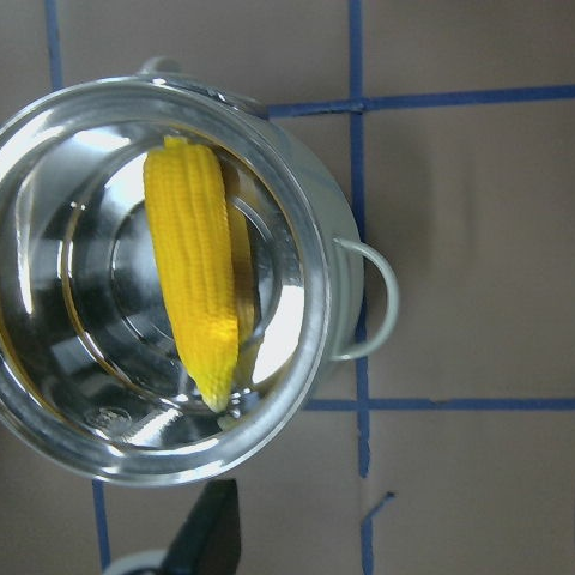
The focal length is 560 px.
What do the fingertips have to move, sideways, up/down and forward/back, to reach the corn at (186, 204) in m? Left: 0.126m / up: 0.091m / forward: 0.201m
